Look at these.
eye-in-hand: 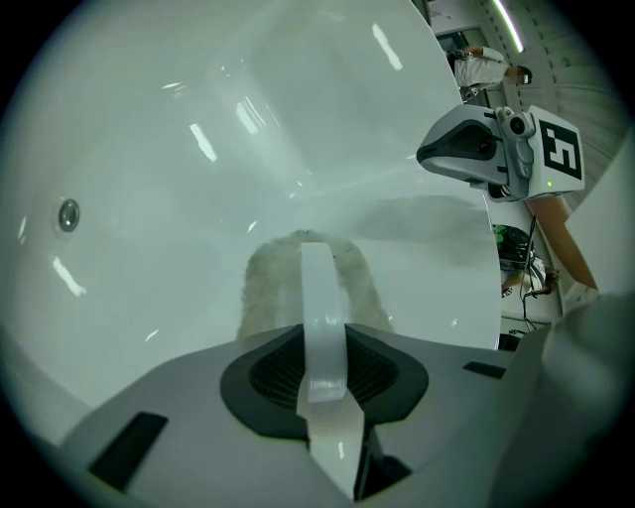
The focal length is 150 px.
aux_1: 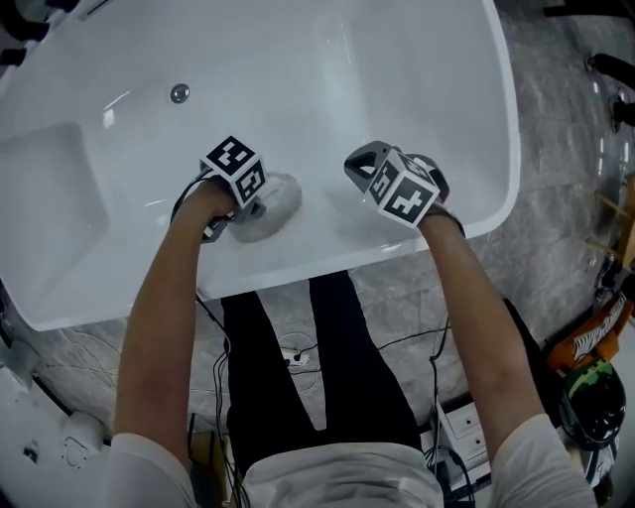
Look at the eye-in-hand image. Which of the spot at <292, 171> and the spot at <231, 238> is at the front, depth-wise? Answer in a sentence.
Of the spot at <292, 171> and the spot at <231, 238>, the camera is closer to the spot at <231, 238>.
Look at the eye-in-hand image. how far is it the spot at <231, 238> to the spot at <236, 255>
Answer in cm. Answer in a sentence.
The spot at <231, 238> and the spot at <236, 255> are 4.2cm apart.
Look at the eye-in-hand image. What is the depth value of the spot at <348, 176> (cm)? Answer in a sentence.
The depth of the spot at <348, 176> is 38.3cm.
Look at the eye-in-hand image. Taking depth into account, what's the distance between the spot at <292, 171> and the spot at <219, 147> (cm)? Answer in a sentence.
Going straight from the spot at <292, 171> to the spot at <219, 147> covers 19.4cm.
